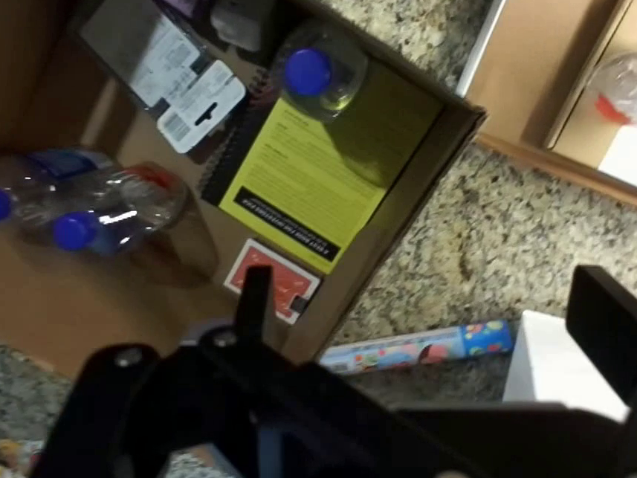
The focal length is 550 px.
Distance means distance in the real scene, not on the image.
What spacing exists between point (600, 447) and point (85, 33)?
0.599 metres

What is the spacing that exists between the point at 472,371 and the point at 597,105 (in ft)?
1.037

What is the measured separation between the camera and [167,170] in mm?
599

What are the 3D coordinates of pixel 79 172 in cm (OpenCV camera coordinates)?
(-23.4, -6.5, 53.4)

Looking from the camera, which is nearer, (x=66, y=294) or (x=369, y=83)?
(x=66, y=294)

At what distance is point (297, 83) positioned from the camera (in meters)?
0.349

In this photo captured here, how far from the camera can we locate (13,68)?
54.7 cm

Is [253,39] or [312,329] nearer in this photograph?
[312,329]

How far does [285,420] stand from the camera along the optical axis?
89 millimetres

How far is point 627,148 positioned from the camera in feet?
1.682

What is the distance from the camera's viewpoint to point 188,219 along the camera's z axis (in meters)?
0.619

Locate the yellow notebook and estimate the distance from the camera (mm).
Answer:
(305, 182), 547 mm

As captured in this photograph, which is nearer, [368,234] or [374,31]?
[368,234]

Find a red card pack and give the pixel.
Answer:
(283, 284)

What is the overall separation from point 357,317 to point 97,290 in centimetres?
28.3

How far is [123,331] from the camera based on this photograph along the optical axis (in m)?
0.471

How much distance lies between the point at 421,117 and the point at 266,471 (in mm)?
455

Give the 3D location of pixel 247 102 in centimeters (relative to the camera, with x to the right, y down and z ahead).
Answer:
(-7.3, -14.1, 56.6)

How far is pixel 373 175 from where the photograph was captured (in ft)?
1.760
